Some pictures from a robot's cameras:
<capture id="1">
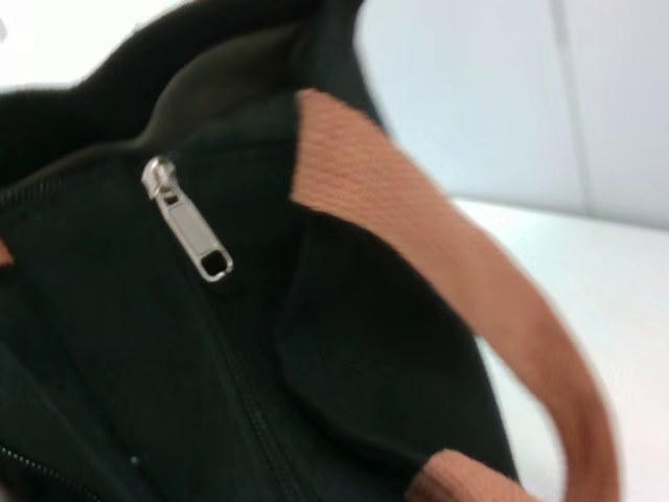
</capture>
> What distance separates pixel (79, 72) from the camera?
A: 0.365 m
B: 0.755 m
B
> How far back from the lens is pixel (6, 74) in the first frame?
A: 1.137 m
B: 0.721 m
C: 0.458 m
B
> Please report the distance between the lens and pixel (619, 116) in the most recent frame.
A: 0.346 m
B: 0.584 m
B
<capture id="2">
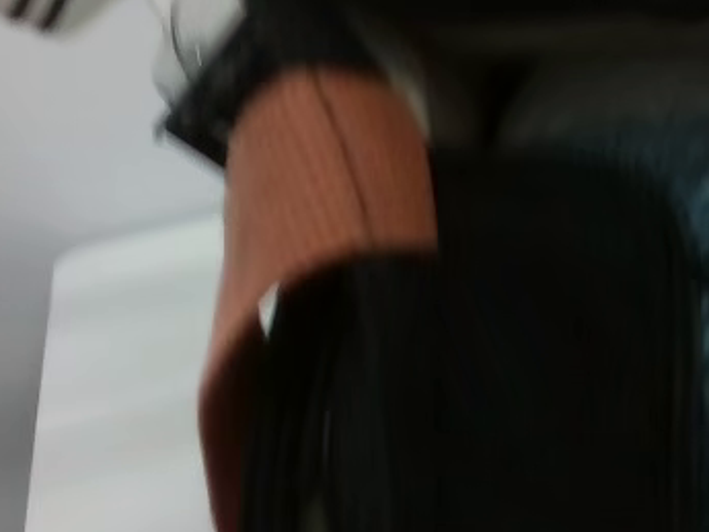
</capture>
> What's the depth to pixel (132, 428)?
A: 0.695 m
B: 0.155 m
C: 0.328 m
A
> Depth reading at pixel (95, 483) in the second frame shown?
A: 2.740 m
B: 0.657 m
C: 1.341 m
B
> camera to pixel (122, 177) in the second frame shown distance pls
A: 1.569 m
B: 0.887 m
B
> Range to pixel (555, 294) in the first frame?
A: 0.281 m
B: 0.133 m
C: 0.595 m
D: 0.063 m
C
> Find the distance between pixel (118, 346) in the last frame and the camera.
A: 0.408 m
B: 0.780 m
B
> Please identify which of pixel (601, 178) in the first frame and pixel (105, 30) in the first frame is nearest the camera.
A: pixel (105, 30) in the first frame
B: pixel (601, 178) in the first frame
B
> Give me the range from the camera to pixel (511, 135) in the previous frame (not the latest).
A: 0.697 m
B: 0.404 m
A
